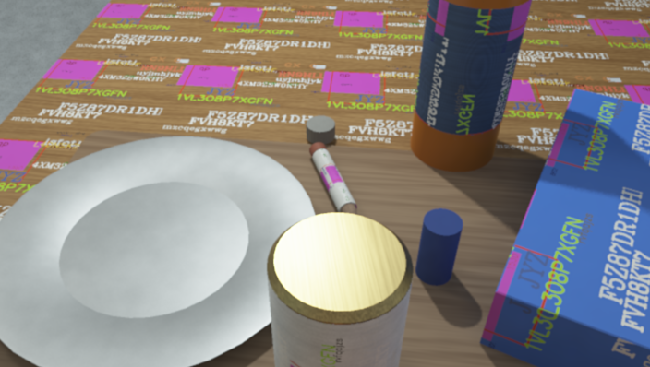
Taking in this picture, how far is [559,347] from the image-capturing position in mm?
354

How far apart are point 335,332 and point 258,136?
0.320 m

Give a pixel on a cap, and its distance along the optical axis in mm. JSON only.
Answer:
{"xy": [320, 129], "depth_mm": 545}

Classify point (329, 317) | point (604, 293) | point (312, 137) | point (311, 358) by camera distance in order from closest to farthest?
1. point (329, 317)
2. point (311, 358)
3. point (604, 293)
4. point (312, 137)

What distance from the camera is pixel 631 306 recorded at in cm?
34.4

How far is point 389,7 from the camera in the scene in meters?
0.787

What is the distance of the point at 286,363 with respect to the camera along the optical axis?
0.313m

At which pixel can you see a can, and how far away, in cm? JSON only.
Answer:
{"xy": [338, 312], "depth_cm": 27.0}

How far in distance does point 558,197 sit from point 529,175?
0.345 ft

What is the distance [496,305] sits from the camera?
0.358 meters

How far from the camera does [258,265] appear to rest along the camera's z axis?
0.424 metres

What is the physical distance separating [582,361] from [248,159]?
0.984ft

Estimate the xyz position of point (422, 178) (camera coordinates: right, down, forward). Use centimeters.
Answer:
(8.5, -0.4, 51.5)

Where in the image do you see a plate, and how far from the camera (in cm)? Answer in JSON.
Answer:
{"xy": [139, 257], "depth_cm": 43.5}

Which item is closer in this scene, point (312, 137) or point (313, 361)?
point (313, 361)

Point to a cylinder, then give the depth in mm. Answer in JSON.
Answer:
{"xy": [439, 246], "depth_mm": 397}

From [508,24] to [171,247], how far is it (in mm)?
301

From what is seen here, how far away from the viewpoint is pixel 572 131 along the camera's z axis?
0.477 metres

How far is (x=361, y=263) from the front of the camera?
292 millimetres

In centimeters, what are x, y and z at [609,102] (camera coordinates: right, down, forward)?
(24.1, -6.9, 50.9)

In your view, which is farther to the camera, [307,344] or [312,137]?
[312,137]
